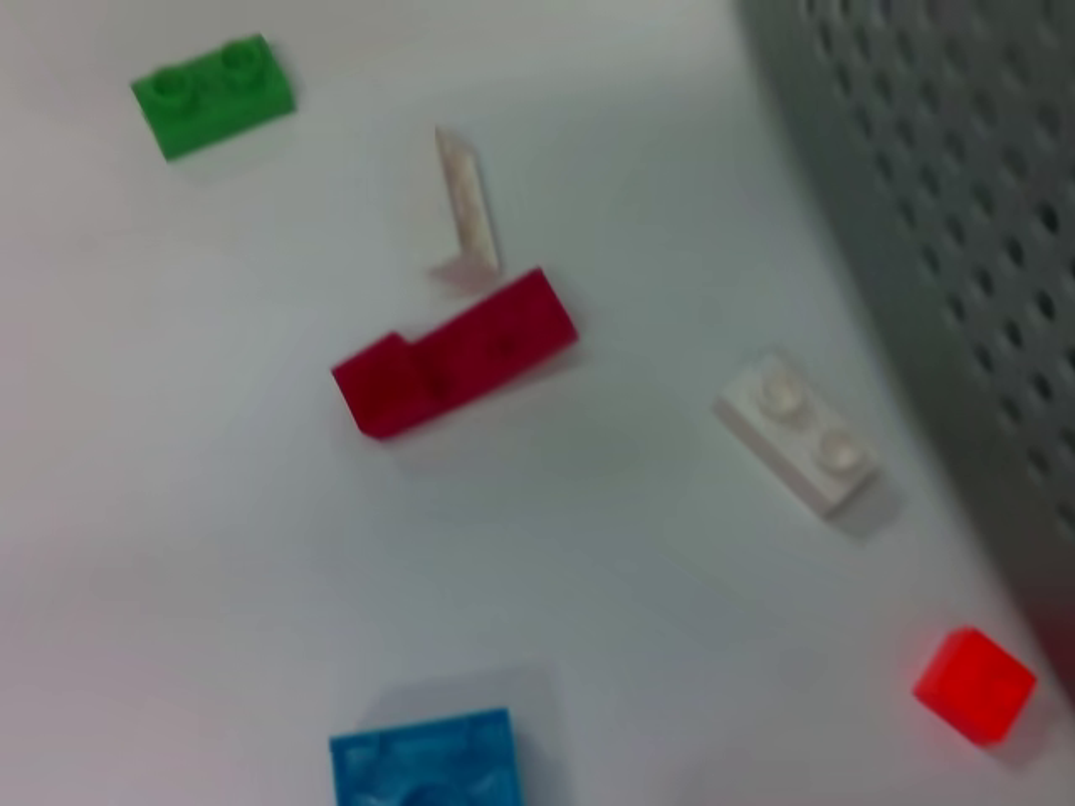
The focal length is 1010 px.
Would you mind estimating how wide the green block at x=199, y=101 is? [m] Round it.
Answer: 0.02
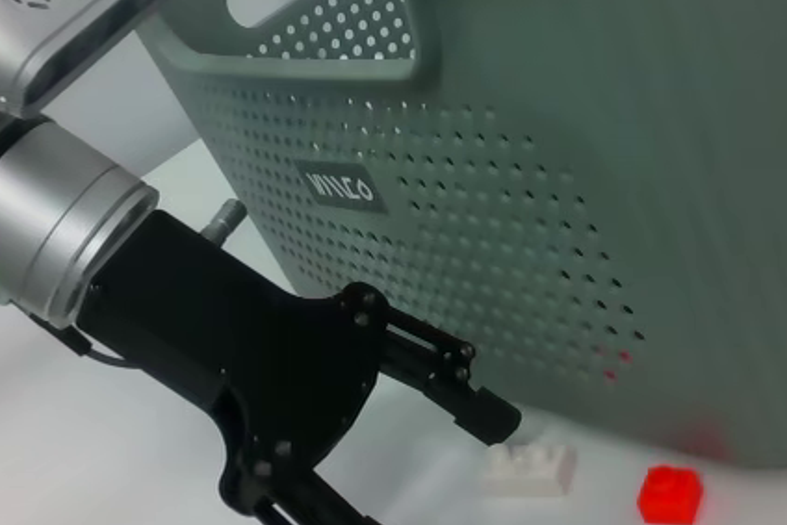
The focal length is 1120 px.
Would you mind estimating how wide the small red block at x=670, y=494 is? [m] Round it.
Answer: 0.02
